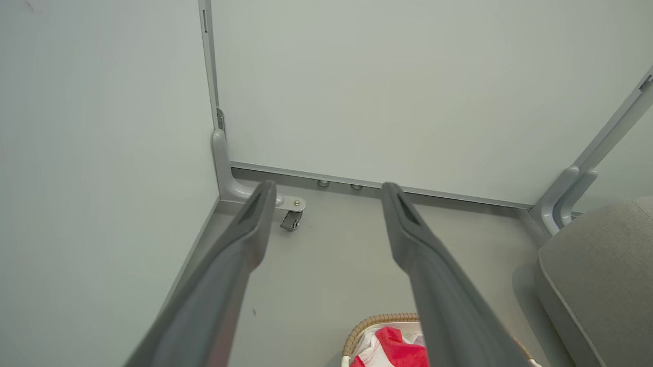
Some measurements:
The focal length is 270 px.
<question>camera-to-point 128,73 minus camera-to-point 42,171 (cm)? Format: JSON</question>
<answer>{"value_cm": 7.2}</answer>
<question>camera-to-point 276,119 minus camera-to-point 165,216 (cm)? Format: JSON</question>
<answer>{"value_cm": 24.0}</answer>
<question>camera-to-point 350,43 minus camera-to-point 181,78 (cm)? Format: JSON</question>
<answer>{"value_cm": 15.1}</answer>
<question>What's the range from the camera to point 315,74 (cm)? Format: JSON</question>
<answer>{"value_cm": 55.6}</answer>
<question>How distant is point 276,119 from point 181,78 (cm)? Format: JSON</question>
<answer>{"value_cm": 27.9}</answer>
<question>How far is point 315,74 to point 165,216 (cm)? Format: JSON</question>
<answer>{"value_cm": 39.7}</answer>
